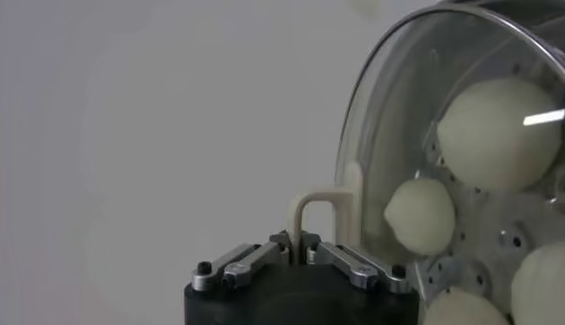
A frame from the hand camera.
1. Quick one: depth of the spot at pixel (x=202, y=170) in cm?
~48.0 cm
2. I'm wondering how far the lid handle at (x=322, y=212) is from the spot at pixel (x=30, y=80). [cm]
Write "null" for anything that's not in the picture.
~51.1 cm
